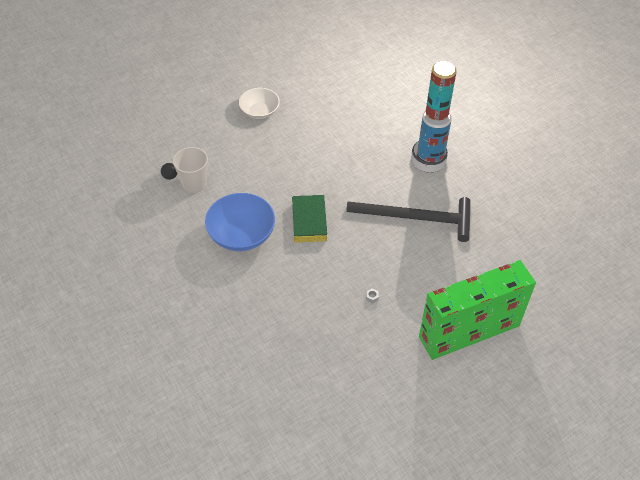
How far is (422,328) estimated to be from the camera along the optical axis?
5.600 feet

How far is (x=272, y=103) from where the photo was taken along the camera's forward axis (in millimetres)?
2139

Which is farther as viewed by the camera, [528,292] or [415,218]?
[415,218]

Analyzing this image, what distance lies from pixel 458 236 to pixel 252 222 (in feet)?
1.521

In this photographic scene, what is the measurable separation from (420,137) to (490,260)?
0.329m

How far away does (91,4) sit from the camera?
2388mm

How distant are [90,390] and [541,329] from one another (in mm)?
925

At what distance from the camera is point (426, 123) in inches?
74.92

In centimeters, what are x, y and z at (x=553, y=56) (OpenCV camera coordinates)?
(62.8, -49.3, 227.3)

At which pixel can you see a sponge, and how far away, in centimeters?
(309, 218), 189.5 centimeters

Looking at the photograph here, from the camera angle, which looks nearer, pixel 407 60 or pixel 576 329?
pixel 576 329

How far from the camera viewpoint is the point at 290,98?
2167 mm

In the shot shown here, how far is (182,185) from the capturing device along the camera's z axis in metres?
1.973

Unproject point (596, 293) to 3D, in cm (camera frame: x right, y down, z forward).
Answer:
(59.4, 11.5, 181.6)

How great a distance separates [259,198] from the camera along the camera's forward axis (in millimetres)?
1901

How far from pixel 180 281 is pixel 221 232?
0.151 m

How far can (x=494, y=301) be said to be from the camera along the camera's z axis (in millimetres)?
1622

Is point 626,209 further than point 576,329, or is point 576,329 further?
point 626,209
